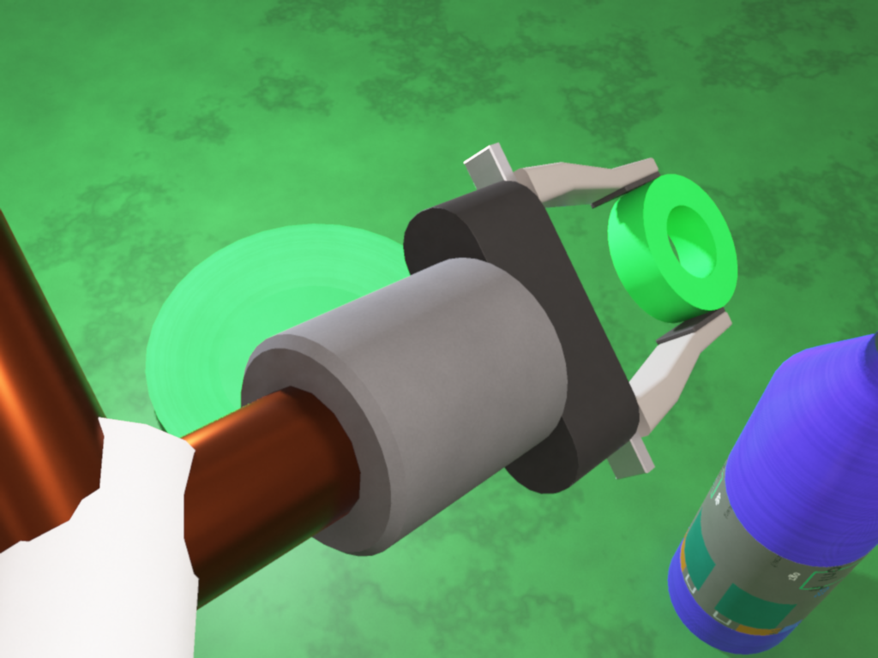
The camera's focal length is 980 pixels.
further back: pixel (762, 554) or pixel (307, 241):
pixel (307, 241)
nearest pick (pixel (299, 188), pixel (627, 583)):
pixel (627, 583)
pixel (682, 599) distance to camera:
635 mm
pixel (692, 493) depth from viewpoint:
703 mm
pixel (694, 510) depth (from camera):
695 mm
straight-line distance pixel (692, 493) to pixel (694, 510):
13 mm
